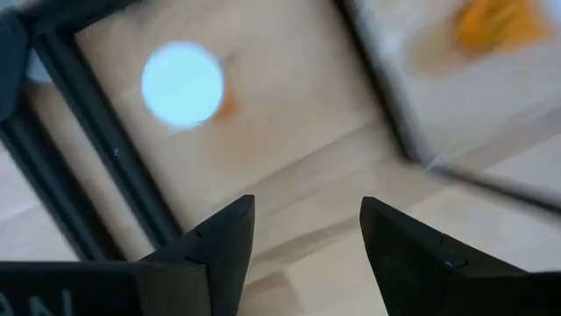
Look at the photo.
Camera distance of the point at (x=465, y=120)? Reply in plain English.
The point at (x=465, y=120) appears at a camera distance of 18.7 centimetres.
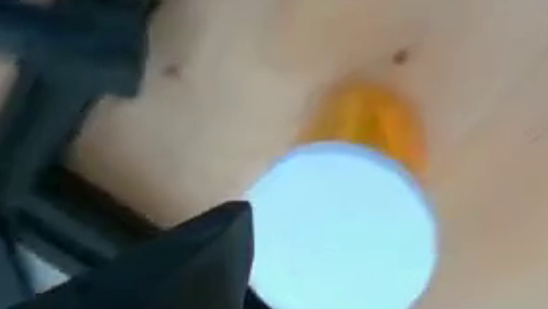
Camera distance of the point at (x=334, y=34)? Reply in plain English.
The point at (x=334, y=34) appears at a camera distance of 19.2 centimetres.
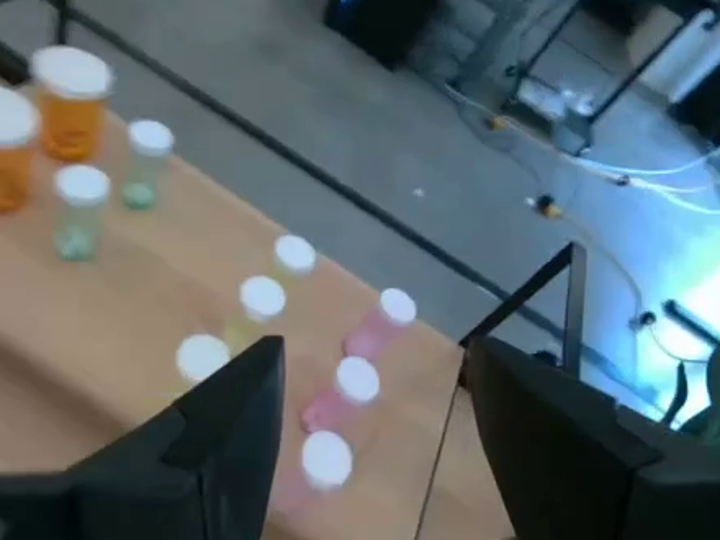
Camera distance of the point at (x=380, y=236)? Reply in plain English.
The point at (x=380, y=236) appears at a camera distance of 199.5 centimetres.
